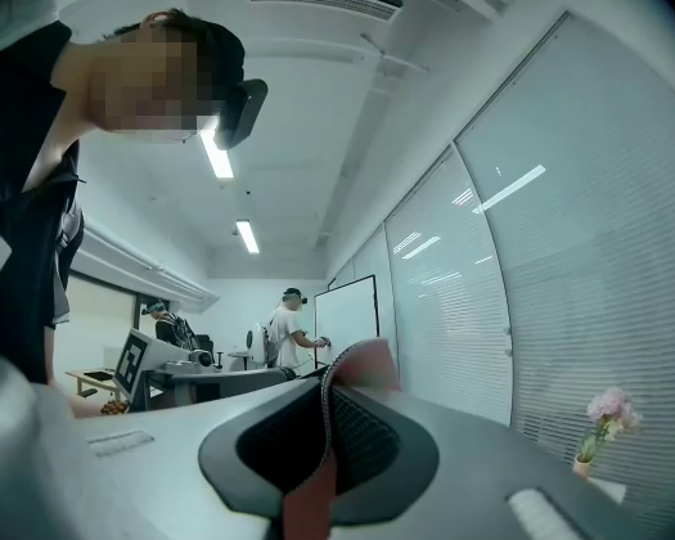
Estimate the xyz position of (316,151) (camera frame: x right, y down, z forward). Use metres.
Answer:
(-0.255, -1.546, 2.315)

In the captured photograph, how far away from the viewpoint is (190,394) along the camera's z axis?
0.11 metres

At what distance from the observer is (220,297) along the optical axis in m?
4.48

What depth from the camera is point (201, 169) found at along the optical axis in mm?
2254

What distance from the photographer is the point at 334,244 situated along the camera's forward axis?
3924mm

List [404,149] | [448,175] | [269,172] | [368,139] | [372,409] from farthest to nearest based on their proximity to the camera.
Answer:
[269,172] → [368,139] → [404,149] → [448,175] → [372,409]

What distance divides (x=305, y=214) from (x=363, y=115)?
204.3cm

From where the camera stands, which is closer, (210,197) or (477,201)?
(477,201)

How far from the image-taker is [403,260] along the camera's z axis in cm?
170.0

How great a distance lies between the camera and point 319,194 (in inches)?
122.67

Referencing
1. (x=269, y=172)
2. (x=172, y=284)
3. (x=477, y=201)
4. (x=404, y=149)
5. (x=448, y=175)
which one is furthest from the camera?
(x=172, y=284)

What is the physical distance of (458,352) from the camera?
40.83 inches

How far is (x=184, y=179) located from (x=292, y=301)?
2.53m

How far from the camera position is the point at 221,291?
4.51m

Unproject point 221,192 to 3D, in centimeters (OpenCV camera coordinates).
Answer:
(-187.4, -130.1, 279.0)

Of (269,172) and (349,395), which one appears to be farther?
(269,172)

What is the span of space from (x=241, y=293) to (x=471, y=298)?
4.83 meters

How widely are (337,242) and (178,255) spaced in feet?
10.81

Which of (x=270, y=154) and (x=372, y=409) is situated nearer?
(x=372, y=409)

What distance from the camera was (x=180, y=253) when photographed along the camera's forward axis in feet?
11.01

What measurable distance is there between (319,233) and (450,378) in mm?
3665

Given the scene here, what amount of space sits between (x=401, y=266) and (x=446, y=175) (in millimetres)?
843

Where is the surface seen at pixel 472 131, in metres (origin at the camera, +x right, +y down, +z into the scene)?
(0.798, -0.829, 0.895)
